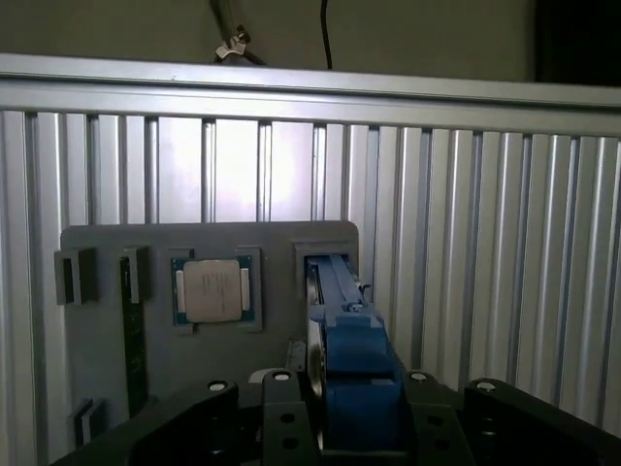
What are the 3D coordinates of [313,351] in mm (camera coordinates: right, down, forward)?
(1, 39, 133)

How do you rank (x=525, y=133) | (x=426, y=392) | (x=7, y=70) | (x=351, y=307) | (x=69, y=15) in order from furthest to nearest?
(x=69, y=15), (x=525, y=133), (x=7, y=70), (x=351, y=307), (x=426, y=392)

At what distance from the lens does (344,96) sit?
27.8cm

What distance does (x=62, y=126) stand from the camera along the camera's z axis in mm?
259

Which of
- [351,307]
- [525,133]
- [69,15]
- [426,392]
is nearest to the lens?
[426,392]

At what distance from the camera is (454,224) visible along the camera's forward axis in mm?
291

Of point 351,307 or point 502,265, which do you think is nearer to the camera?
point 351,307

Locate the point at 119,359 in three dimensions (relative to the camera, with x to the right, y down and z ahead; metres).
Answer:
(-0.132, 0.084, 0.263)

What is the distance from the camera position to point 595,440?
0.08 metres

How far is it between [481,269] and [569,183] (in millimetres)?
99

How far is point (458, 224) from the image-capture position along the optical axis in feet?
0.96

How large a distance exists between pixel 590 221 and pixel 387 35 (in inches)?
34.39

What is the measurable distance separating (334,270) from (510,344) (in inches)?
7.56

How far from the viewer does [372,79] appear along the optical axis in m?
0.27

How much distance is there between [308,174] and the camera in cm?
27.7

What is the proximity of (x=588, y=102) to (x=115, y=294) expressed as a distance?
1.229 ft

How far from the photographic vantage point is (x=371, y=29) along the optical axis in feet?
3.28

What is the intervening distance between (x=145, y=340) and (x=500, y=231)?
0.901 feet

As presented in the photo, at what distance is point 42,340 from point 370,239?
0.25 metres

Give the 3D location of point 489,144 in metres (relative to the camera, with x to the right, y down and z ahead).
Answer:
(0.135, -0.071, 0.289)

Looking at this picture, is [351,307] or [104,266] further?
[104,266]

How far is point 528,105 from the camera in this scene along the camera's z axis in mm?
291
